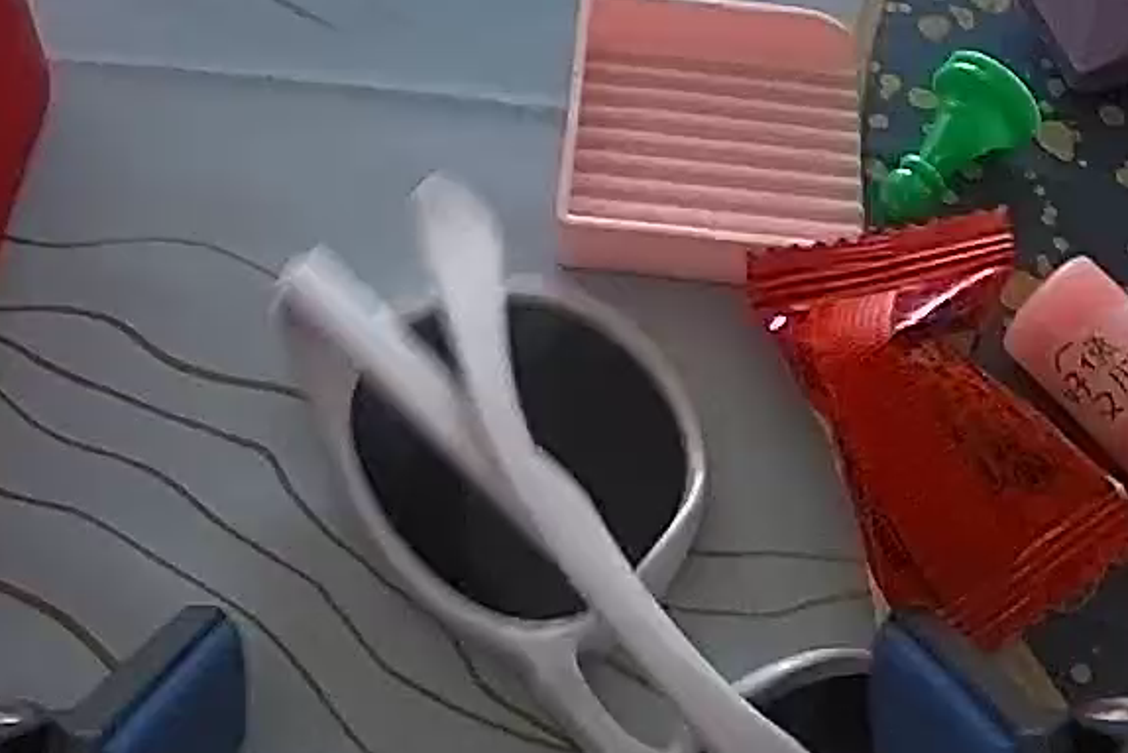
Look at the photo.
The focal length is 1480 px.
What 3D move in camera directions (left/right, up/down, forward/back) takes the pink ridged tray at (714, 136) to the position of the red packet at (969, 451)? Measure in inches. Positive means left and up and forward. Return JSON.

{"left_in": -1.0, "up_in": -1.6, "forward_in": -1.4}

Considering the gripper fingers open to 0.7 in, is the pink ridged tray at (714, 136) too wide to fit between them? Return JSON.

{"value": true}

